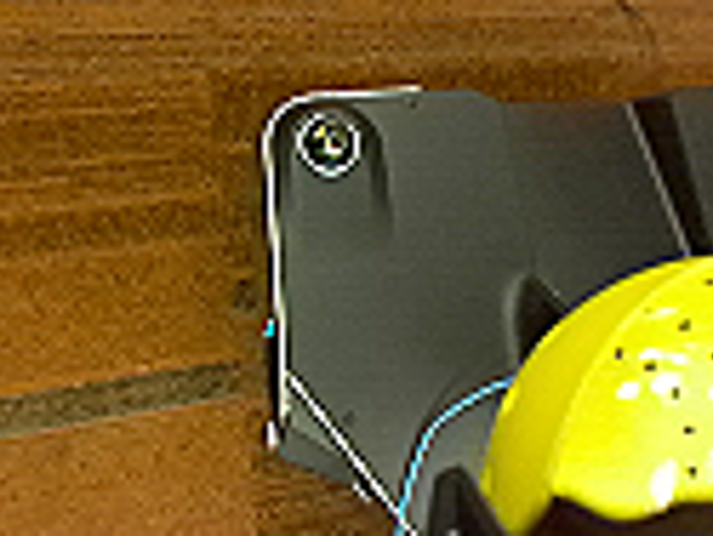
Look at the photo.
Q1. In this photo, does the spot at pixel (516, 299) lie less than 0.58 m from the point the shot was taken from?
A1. Yes

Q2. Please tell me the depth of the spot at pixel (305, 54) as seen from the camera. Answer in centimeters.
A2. About 77.3 cm

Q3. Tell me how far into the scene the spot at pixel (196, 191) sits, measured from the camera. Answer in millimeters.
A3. About 726 mm

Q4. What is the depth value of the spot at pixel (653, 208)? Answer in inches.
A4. About 21.0 in

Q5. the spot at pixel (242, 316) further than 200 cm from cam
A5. No

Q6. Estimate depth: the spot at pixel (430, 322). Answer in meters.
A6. About 0.445 m

